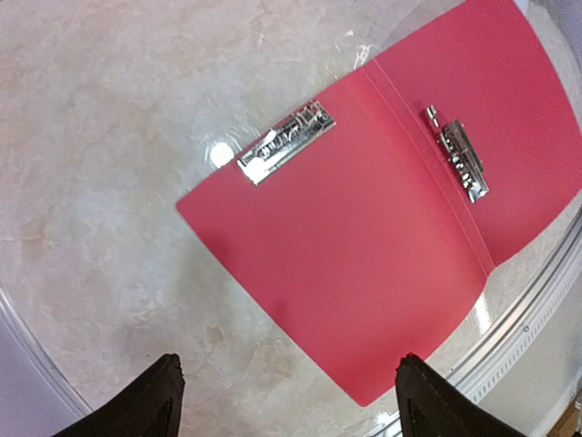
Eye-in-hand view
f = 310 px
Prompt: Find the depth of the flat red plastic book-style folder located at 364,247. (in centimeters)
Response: About 30.3 centimeters.

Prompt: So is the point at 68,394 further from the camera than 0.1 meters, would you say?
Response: Yes.

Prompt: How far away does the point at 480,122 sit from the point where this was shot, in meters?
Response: It's roughly 0.311 meters from the lens.

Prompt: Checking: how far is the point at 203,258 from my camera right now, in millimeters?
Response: Somewhere near 272 millimeters.

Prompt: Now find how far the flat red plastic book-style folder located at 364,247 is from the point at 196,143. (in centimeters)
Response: Best guess: 18.9 centimeters.

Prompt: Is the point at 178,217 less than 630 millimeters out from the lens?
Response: Yes.

